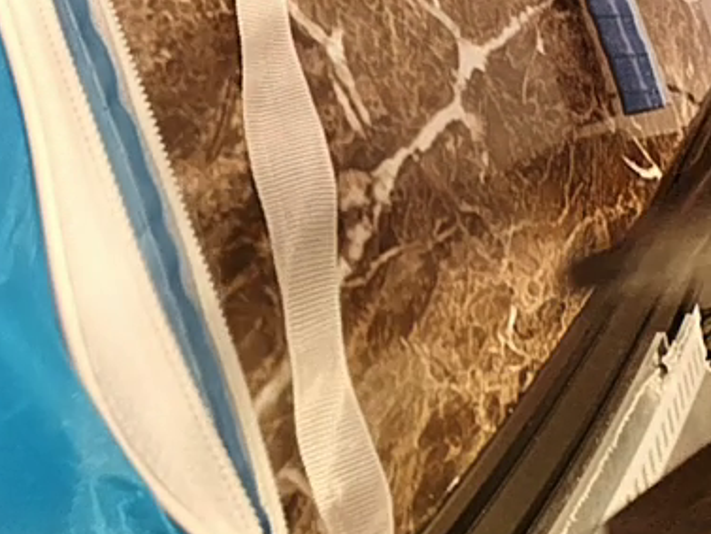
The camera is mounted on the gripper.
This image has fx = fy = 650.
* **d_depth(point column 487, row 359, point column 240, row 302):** 6.4 centimeters
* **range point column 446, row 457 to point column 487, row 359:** 3.7 centimeters
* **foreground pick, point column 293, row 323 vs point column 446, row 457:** Point column 293, row 323
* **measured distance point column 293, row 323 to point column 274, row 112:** 5.4 centimeters
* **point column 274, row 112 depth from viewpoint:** 16.1 centimeters
